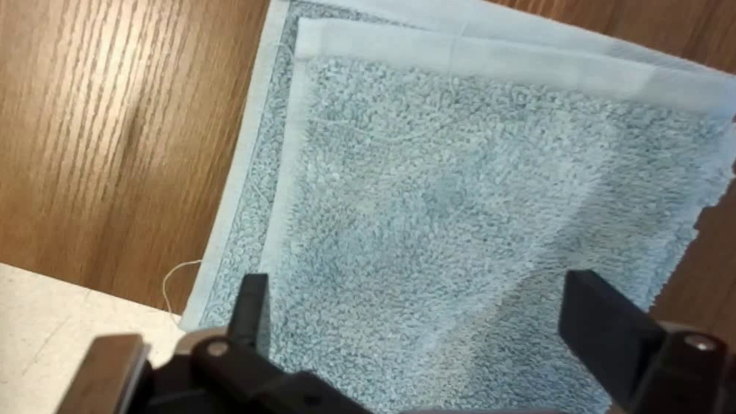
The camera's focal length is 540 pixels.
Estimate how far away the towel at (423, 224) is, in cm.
23.1
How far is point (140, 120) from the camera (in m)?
0.216
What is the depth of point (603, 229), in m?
0.227
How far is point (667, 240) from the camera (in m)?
0.230
